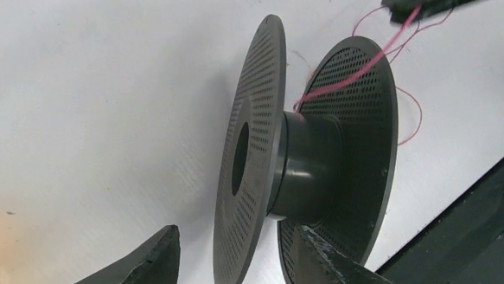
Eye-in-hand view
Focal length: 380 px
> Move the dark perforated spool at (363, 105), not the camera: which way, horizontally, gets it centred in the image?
Left
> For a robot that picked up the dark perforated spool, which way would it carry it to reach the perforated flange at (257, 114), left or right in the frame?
Left
